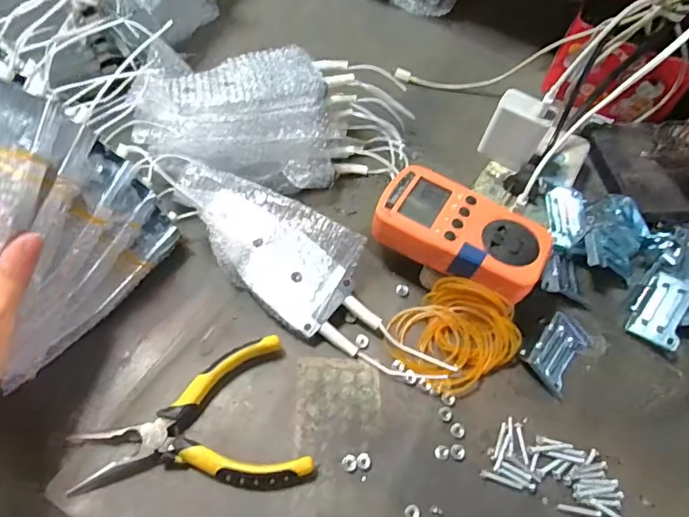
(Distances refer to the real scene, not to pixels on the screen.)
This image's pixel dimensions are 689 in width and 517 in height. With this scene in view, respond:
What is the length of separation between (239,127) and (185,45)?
0.749 ft

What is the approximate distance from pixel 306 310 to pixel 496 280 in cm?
14.4

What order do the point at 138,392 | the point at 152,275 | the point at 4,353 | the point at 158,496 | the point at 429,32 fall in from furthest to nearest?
the point at 429,32
the point at 152,275
the point at 138,392
the point at 158,496
the point at 4,353

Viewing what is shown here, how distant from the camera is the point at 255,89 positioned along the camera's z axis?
0.39 meters

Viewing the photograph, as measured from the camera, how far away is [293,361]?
361 millimetres

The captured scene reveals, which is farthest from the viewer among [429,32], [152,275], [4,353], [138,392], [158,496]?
[429,32]

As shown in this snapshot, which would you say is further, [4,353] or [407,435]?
[407,435]

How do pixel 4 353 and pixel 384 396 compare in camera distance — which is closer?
pixel 4 353

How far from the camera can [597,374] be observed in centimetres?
38.3

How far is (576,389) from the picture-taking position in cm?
37.2

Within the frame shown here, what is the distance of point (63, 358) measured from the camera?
33.8 centimetres

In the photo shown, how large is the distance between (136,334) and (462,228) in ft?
0.85

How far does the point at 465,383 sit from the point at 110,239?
28.1 cm

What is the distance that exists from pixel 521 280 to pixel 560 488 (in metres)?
0.14

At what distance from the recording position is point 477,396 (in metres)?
0.36

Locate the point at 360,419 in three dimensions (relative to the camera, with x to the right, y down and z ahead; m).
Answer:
(0.011, 0.115, 0.343)

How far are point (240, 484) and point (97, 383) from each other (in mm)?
127

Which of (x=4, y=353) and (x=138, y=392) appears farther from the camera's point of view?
(x=138, y=392)

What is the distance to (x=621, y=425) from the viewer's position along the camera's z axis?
36.4 centimetres

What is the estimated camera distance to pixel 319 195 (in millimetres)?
447

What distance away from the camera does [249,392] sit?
1.124 ft

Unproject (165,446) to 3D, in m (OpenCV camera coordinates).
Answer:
(-0.117, 0.122, 0.308)

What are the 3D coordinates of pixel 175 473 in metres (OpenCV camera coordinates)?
(-0.112, 0.141, 0.311)
